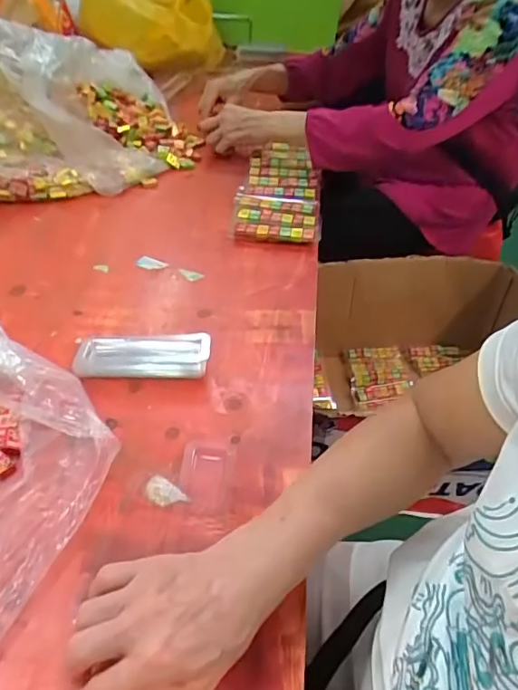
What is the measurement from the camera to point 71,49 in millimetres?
958

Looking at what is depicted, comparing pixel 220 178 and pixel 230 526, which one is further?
pixel 220 178

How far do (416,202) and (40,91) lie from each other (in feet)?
2.557

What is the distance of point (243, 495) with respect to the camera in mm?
455

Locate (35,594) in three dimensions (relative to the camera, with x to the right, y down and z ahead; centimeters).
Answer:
(-16.8, 18.8, 38.6)

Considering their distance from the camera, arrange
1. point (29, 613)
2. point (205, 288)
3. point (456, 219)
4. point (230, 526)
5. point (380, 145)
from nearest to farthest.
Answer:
1. point (29, 613)
2. point (230, 526)
3. point (205, 288)
4. point (380, 145)
5. point (456, 219)

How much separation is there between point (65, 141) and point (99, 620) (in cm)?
73.3

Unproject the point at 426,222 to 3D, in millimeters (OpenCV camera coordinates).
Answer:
(353, -260, 1085)

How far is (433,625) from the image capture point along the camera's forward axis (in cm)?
31.1

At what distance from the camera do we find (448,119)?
0.837 m

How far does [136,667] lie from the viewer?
0.295 m

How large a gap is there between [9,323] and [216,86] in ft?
2.369

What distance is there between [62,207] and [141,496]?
54.8 centimetres

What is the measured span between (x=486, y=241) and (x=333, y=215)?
0.449 metres

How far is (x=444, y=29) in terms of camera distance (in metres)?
0.932

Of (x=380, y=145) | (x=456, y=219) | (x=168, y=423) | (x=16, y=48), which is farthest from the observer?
(x=456, y=219)

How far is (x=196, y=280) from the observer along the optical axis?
2.252 feet

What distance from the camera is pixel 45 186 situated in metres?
0.810

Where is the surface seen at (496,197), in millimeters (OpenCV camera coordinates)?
(507, -314, 1094)

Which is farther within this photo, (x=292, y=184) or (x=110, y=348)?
(x=292, y=184)

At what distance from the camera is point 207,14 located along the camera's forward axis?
1.155 metres

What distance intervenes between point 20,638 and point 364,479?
27.1 cm

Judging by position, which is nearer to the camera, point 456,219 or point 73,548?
point 73,548
